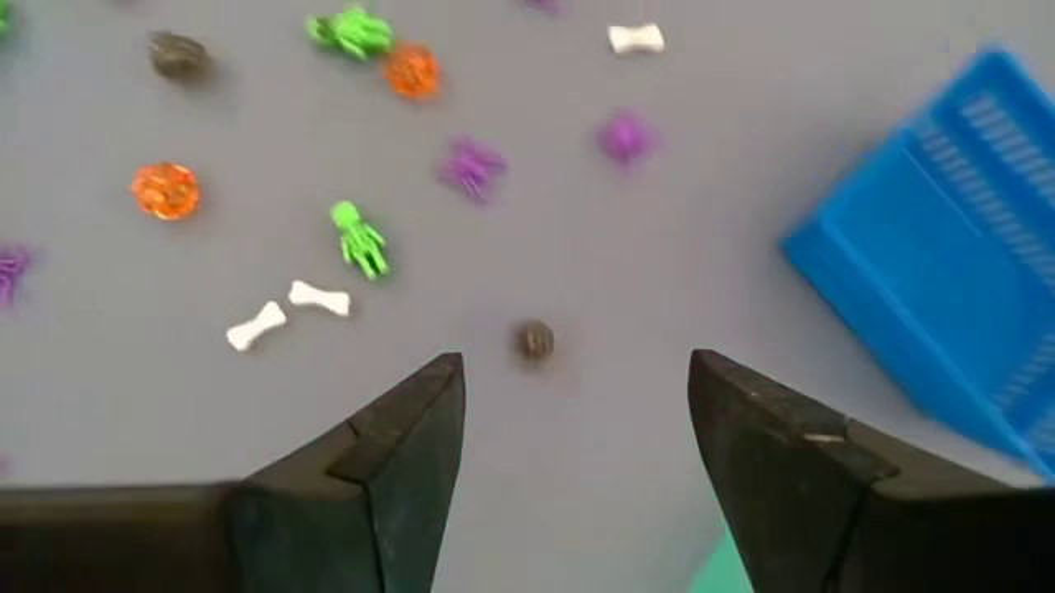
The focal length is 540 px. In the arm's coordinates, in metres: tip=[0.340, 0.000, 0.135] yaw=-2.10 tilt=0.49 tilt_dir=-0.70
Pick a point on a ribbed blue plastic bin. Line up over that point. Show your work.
Ribbed blue plastic bin: at (920, 247)
Spot straight below the gripper: (521, 375)
Gap right in the picture ~ 0.203 m
Gap up in the picture ~ 0.064 m
Picture right, in the arm's axes = (cos(yaw), sin(yaw)) = (cos(-2.10), sin(-2.10)) = (-0.505, -0.863)
Picture up, in the arm's axes = (-sin(yaw), cos(yaw)) = (0.863, -0.505)
Move = gap right * picture right + gap up * picture up = 0.203 * (-0.505, -0.863) + 0.064 * (0.863, -0.505) = (-0.047, -0.208) m
Goal = tip + move = (0.340, 0.000) + (-0.047, -0.208) = (0.293, -0.208) m
Distance to move = sqrt((-0.047)**2 + (-0.208)**2) = 0.213 m
Lined up before the move (within 0.02 m)? 0.213 >= 0.02, so no
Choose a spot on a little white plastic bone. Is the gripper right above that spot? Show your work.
Little white plastic bone: at (305, 295)
Spot straight below the gripper: (521, 375)
Gap right in the picture ~ -0.096 m
Gap up in the picture ~ 0.034 m
Picture right, in the arm's axes = (cos(yaw), sin(yaw)) = (cos(-2.10), sin(-2.10)) = (-0.505, -0.863)
Picture up, in the arm's axes = (-sin(yaw), cos(yaw)) = (0.863, -0.505)
Move = gap right * picture right + gap up * picture up = -0.096 * (-0.505, -0.863) + 0.034 * (0.863, -0.505) = (0.078, 0.066) m
Goal = tip + move = (0.340, 0.000) + (0.078, 0.066) = (0.418, 0.066) m
Distance to move = sqrt(0.078**2 + 0.066**2) = 0.102 m
Lined up (within 0.02 m)? 0.102 >= 0.02, so no
